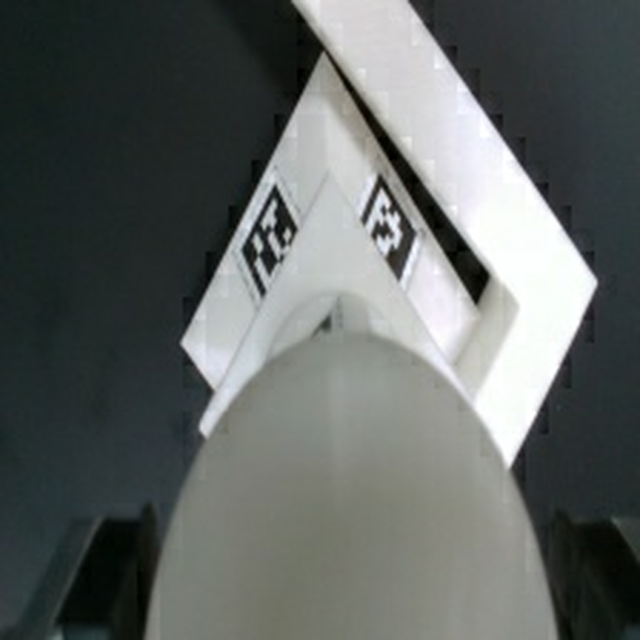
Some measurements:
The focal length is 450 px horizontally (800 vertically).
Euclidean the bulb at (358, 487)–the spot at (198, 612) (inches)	0.9
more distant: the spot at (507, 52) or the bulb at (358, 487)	spot at (507, 52)
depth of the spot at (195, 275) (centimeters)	18.1
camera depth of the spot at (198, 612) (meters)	0.061
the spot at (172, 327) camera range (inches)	7.2
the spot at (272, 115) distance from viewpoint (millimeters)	172
